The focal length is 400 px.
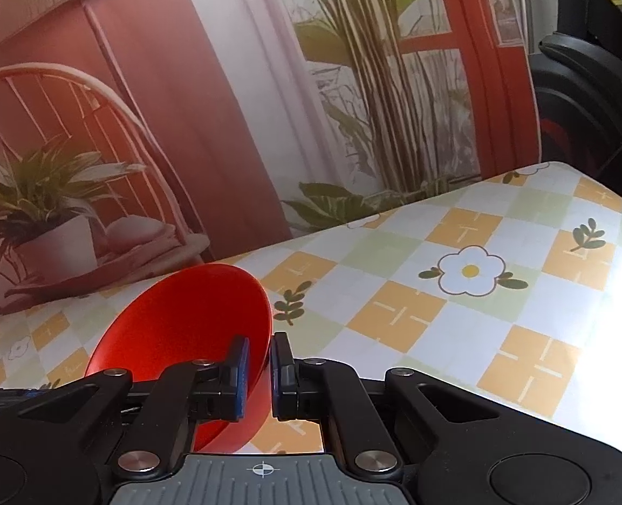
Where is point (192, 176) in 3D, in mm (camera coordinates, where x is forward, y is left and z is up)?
(507, 154, 100)

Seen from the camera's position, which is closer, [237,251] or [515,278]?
[515,278]

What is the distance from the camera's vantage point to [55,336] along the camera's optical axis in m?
0.414

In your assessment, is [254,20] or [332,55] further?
[332,55]

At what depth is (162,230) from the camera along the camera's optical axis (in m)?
0.546

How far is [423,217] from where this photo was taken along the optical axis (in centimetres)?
38.9

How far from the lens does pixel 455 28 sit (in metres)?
0.429

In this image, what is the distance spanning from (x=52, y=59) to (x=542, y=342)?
21.60 inches

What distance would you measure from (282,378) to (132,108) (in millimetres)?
434

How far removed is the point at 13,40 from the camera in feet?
1.065

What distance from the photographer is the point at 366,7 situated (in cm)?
40.7

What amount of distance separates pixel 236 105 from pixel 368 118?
0.165m

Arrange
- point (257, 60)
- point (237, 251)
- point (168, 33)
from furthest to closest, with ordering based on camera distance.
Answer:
point (237, 251)
point (257, 60)
point (168, 33)

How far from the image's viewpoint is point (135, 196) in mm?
507

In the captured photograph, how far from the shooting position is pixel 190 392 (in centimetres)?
8.4

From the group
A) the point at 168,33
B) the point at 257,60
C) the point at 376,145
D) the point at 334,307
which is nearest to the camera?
the point at 334,307

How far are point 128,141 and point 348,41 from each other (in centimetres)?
29.6

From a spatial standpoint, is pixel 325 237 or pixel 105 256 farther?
pixel 105 256

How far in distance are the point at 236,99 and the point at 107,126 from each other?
163 mm

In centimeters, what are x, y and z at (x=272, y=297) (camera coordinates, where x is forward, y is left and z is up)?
(36.5, 3.4, -4.1)

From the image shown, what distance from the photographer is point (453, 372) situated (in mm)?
250

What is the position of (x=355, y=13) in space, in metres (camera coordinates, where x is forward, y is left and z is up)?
(0.410, -0.059, 0.277)

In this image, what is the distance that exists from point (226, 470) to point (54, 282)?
24.99 inches
